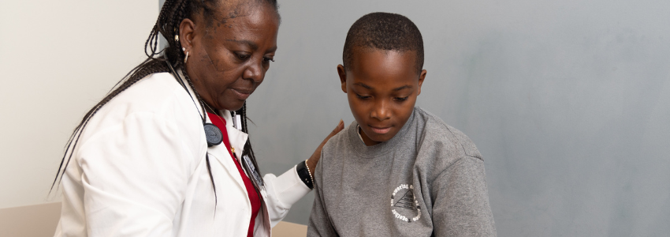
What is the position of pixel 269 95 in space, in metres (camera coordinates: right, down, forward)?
(-0.33, -0.12, 2.22)

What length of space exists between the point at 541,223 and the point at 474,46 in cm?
70

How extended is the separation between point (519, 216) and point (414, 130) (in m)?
0.79

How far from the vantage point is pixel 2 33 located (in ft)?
6.08

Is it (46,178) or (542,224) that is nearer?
(542,224)

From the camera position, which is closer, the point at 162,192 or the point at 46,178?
the point at 162,192

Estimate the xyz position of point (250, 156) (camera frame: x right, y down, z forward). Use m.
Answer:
(-0.27, 0.12, 1.43)

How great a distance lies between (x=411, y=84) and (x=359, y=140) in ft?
0.83

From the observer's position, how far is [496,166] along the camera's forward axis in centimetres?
169

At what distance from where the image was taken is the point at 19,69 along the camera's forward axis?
6.29ft

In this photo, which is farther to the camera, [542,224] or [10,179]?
[10,179]

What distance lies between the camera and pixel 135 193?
2.73ft

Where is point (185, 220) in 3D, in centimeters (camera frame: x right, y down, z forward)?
(-33, 23, 100)

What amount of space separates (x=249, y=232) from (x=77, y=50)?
1.45m

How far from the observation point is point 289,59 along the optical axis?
7.04 ft

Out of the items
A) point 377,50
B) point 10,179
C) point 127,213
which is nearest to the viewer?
point 127,213

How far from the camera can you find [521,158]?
64.6 inches

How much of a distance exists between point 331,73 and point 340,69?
858 mm

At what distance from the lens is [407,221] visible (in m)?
1.03

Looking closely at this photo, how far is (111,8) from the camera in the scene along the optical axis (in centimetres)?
226

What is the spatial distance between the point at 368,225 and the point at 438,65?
877mm

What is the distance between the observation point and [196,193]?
103 cm

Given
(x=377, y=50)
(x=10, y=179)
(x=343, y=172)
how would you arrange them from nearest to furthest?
(x=377, y=50)
(x=343, y=172)
(x=10, y=179)
